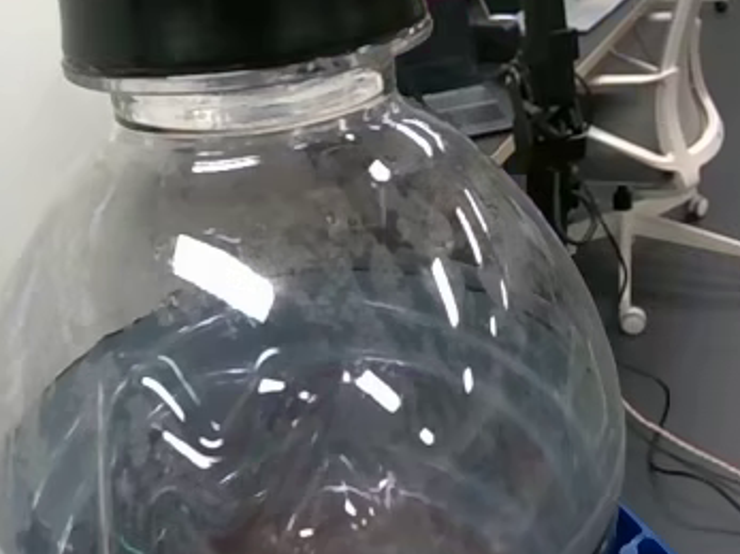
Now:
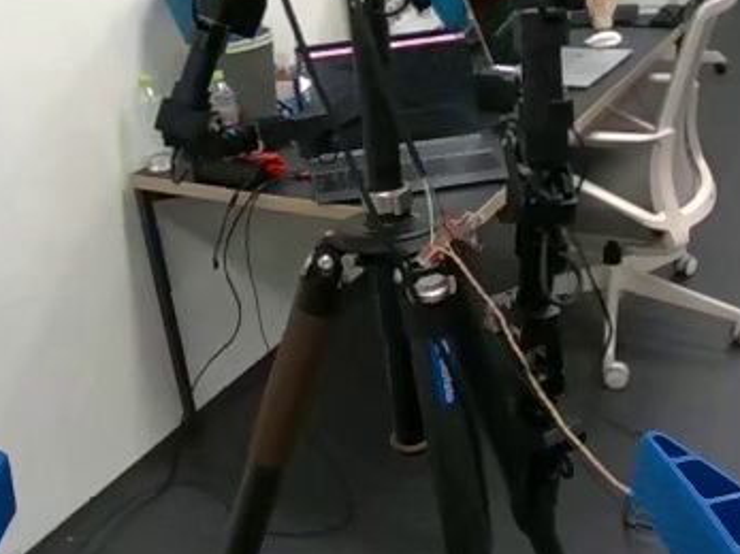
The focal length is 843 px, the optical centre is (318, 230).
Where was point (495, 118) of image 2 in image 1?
[497, 68]
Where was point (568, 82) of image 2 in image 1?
[568, 27]
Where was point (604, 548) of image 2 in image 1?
[631, 493]
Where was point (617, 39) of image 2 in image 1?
out of view
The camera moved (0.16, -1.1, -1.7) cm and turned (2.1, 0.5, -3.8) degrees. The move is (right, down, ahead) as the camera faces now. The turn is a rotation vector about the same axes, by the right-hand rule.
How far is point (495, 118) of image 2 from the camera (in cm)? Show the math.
Same point in image 1: (497, 68)
Lens distortion: small
Without the rotation = (497, 68) rotated by (-2.1, -0.5, 3.8) degrees = (498, 112)
Parallax in y = 112 - 118 = -6 px, too small to triangulate
Depth by eye ≈ 179.7 cm
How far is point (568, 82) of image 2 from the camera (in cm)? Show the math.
Same point in image 1: (568, 27)
Lens distortion: small
Without the rotation = (568, 27) rotated by (-2.1, -0.5, 3.8) degrees = (570, 76)
Parallax in y = 76 - 82 = -6 px, too small to triangulate
Depth by eye ≈ 202.9 cm
